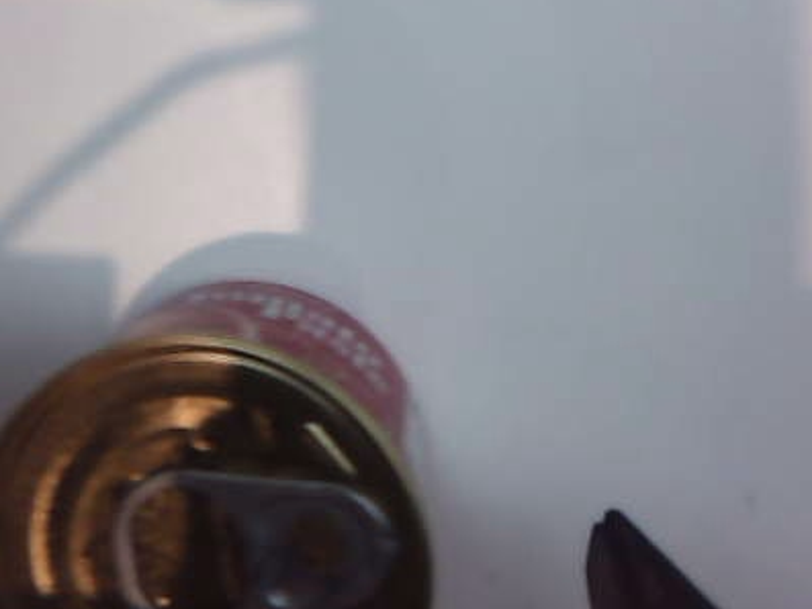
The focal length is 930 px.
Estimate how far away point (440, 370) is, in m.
0.145
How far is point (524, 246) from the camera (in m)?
0.141
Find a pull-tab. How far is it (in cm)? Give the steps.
Pixel: (318, 544)
Edge pixels: (115, 557), (391, 557)
Span in the image = 391 - 115 = 276 px
Actual span ≈ 3.3 cm
Distance from the camera = focal length × actual span / span in the image = 930 × 3.3 / 276 = 11.1 cm
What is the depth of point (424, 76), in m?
0.140
